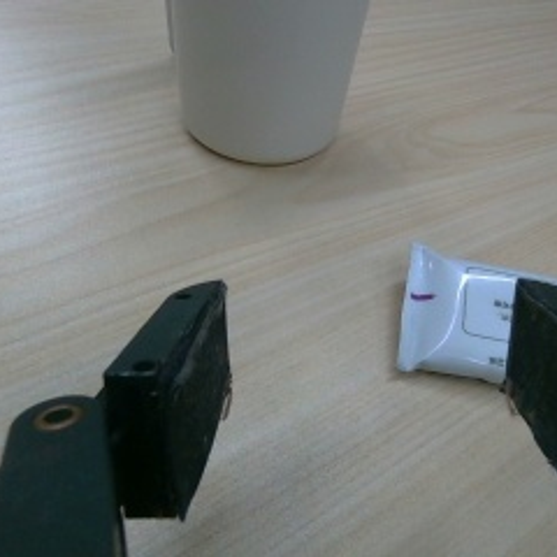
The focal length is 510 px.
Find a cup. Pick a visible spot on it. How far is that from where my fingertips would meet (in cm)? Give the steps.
Where the fingertips would meet: at (371, 312), depth: about 11.4 cm
Cup: at (265, 52), depth: about 16.8 cm
Ahead = object depth - fingertip depth = 16.8 - 11.4 = 5.4 cm
Right of the fingertips: about -3.1 cm
Down from the fingertips: about -8.3 cm
Straight-line distance = sqrt(ahead^2 + right^2 + down^2) = sqrt(5.4^2 + (-3.1)^2 + (-8.3)^2) = 10.4 cm
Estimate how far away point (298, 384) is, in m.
0.143
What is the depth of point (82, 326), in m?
0.144
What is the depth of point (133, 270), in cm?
16.0
